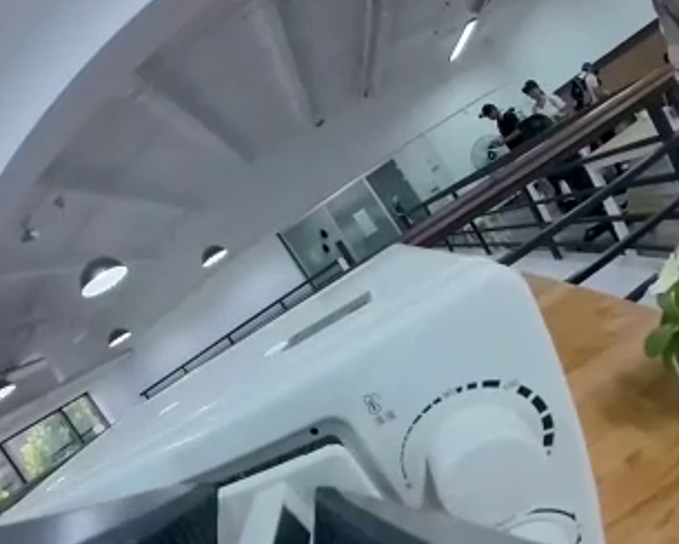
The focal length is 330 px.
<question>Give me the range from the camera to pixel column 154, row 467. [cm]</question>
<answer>~11.8 cm</answer>
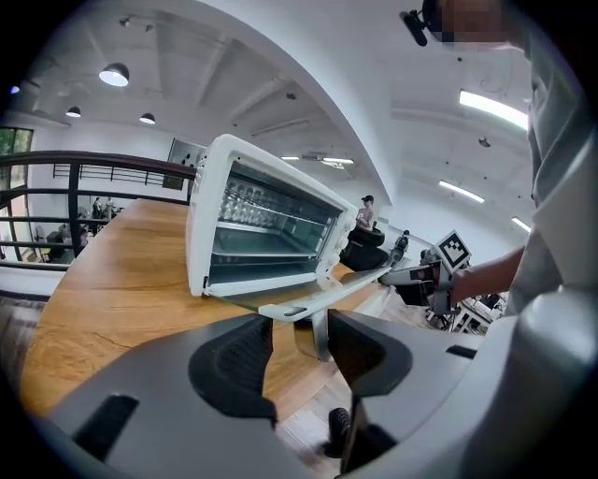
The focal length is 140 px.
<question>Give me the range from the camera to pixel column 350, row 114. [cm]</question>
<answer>~135.2 cm</answer>
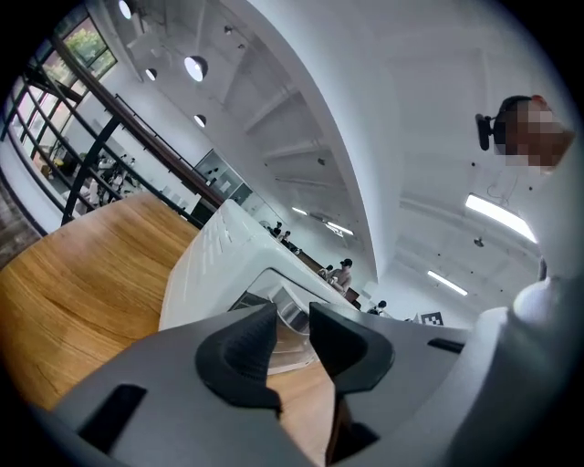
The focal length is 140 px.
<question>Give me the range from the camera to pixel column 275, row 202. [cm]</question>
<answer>~627.4 cm</answer>
